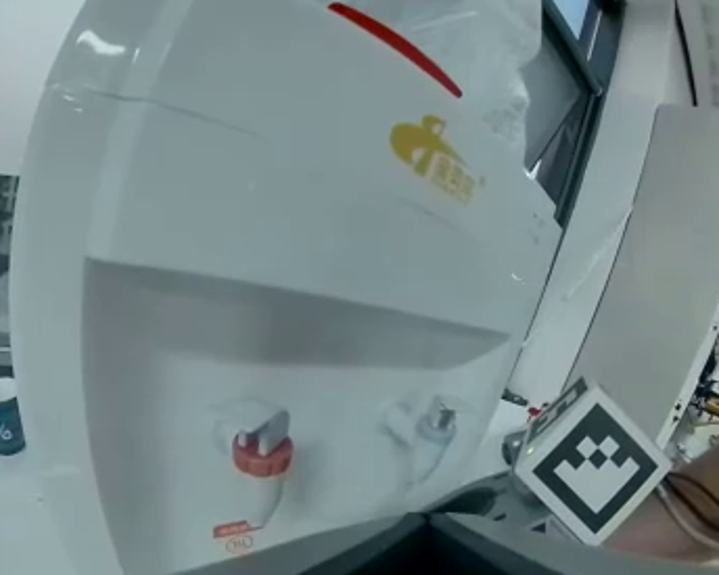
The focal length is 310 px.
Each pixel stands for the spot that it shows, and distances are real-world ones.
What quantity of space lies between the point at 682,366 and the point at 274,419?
1.290 metres

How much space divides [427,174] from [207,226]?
0.093 metres

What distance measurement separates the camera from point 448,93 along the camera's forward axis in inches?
5.51

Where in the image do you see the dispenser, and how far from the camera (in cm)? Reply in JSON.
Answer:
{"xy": [281, 251], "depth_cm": 11.9}

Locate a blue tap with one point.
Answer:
(429, 425)

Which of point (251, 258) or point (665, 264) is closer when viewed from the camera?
point (251, 258)

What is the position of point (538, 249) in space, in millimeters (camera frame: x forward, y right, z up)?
(207, 126, 32)

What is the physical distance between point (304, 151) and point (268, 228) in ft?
0.098

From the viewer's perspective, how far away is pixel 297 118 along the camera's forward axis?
110 millimetres

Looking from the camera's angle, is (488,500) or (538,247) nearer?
(488,500)

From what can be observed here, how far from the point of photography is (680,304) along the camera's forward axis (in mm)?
775

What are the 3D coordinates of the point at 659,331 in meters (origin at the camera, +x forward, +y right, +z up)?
(0.815, 1.059, -0.101)

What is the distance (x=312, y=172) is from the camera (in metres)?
0.117

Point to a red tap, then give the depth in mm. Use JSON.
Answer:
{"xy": [249, 454], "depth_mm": 113}

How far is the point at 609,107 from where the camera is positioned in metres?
1.145

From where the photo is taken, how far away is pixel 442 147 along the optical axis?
14.4 cm

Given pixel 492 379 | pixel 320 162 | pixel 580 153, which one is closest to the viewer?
pixel 320 162

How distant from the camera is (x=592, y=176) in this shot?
1161 millimetres

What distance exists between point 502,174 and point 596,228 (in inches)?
51.19

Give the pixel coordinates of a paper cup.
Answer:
(1, 417)

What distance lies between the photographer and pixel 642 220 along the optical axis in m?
0.955
